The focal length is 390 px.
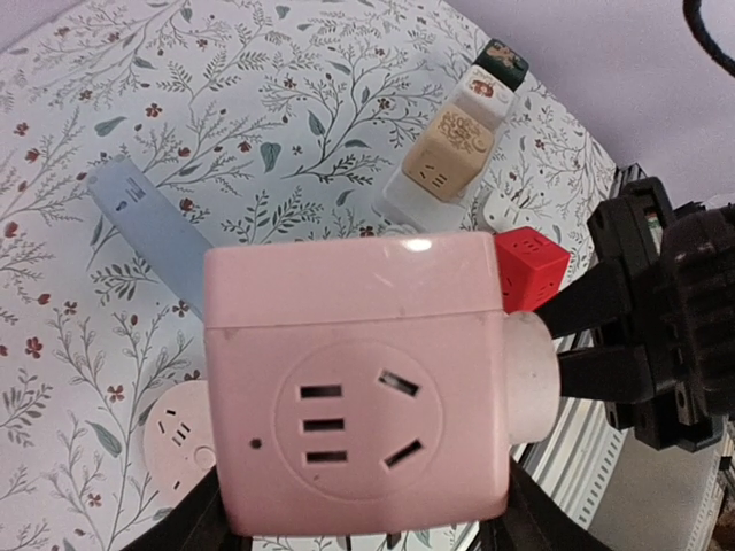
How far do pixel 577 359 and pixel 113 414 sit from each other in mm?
292

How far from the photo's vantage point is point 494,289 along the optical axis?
0.236 feet

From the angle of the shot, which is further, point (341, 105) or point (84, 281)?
point (341, 105)

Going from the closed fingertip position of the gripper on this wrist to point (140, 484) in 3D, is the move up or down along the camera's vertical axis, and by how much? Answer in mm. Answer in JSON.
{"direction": "down", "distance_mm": 105}

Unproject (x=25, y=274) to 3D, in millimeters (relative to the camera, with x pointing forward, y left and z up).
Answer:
(235, 273, -4)

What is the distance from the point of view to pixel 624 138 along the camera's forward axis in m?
0.577

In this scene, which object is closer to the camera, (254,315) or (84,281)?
(254,315)

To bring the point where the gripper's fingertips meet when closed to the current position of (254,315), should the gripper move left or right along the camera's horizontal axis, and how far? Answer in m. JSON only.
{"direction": "left", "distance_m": 0.020}

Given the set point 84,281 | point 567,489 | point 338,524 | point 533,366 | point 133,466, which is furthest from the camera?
point 567,489

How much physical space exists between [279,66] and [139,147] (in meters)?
0.175

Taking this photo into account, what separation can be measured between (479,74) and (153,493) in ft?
1.529

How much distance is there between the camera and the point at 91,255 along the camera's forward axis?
0.855 feet

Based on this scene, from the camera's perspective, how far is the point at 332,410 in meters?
0.067

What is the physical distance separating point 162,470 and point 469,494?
0.827 feet

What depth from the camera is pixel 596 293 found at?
11.5 cm

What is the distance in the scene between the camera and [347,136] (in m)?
0.377

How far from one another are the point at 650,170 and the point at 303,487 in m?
0.803

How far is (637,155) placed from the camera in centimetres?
58.7

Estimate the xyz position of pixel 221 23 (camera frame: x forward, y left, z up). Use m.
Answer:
(0.371, 0.166, 0.285)

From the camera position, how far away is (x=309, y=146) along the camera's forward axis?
35.8cm

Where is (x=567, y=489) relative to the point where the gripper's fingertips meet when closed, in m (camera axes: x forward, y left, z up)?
(0.248, -0.220, -0.186)

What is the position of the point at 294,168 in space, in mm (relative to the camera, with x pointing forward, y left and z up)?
(346, 64, 93)

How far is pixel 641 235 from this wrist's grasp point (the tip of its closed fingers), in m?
0.115

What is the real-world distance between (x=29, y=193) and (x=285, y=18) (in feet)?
1.133

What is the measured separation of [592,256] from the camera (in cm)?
45.9

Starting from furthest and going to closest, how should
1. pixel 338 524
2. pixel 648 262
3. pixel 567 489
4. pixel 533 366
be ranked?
1. pixel 567 489
2. pixel 648 262
3. pixel 533 366
4. pixel 338 524

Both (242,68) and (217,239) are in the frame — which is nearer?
(217,239)
